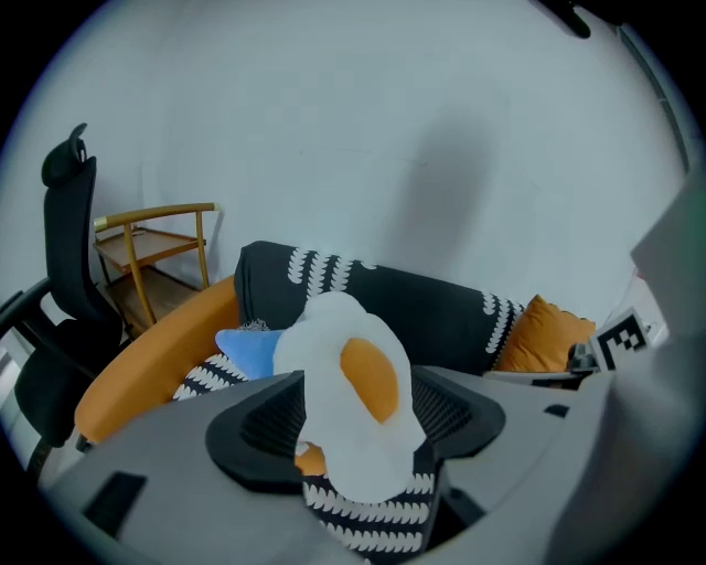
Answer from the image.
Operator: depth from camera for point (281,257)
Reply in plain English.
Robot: Looking through the camera, point (281,257) is about 49.1 cm away.
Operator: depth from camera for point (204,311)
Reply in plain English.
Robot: Looking through the camera, point (204,311) is about 36.5 cm away.
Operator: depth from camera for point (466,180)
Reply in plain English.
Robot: Looking through the camera, point (466,180) is about 35.6 cm away.
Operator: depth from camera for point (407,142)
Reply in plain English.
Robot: Looking through the camera, point (407,142) is about 34.3 cm away.
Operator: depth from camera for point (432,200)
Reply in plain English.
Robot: Looking through the camera, point (432,200) is about 39.6 cm away.
